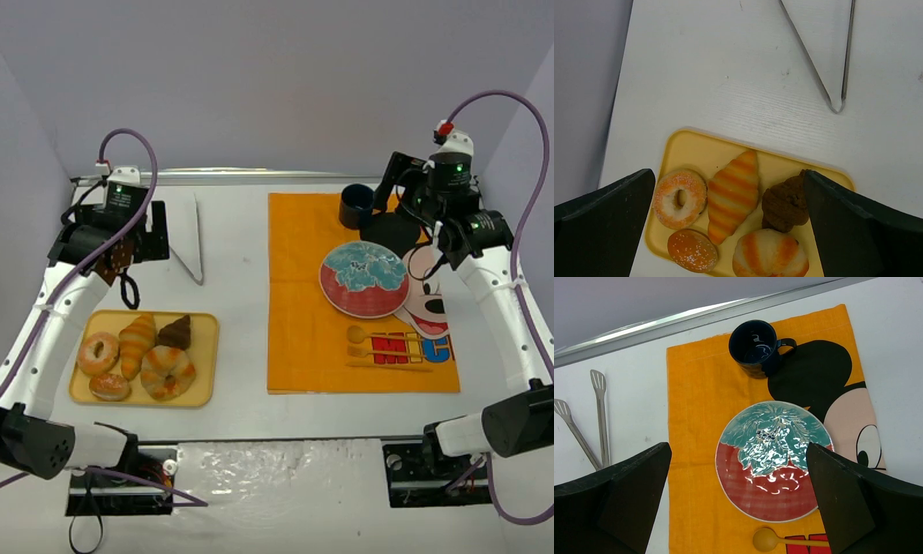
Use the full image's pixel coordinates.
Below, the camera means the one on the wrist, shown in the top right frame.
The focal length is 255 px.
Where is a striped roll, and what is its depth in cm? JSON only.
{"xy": [770, 256], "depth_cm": 33.4}
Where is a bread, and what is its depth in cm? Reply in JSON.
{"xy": [786, 203], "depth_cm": 35.1}
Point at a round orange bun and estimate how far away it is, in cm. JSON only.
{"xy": [693, 249], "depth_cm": 38.1}
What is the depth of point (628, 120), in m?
0.448
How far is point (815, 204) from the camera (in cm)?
12.9
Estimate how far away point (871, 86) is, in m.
0.375
